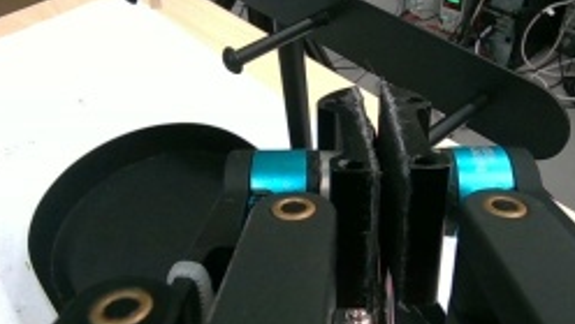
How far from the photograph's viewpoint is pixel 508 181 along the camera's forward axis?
3.41 inches

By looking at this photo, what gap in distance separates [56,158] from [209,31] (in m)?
0.216

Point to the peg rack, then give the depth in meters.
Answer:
(325, 10), 0.176 meters

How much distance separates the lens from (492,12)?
1406 millimetres

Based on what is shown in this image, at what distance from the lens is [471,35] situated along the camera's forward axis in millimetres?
1493

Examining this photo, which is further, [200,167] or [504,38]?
[504,38]

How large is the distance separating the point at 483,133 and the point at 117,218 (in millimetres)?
279

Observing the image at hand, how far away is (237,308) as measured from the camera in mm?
58

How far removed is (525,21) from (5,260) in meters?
1.412

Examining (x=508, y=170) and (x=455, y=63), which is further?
(x=455, y=63)

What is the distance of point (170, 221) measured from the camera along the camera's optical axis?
1.159 ft

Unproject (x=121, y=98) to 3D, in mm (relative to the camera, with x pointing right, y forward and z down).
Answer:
(-146, 460, -57)

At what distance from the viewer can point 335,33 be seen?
178 millimetres

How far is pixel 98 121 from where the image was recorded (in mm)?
440

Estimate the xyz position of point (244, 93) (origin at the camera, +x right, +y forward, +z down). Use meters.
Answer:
(-0.037, 0.450, -0.060)

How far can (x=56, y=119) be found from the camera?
447 mm

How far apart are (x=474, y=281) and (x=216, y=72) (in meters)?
0.425

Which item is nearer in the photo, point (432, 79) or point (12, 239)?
point (432, 79)
